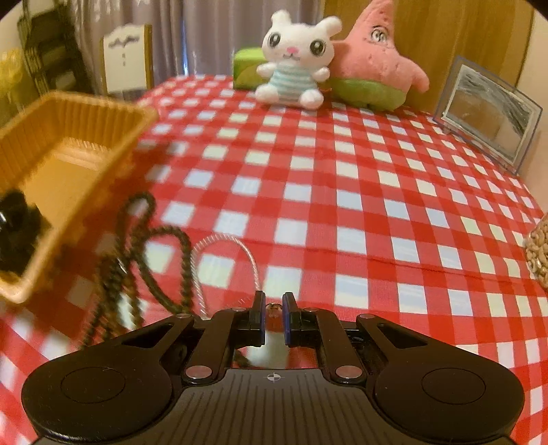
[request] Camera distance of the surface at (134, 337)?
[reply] 6.7 centimeters
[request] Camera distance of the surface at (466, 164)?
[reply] 33.3 centimeters
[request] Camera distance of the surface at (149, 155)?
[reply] 29.0 centimeters
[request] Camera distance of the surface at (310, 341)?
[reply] 8.8 centimeters
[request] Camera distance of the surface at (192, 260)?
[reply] 19.8 centimeters
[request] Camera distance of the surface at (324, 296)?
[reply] 18.2 centimeters
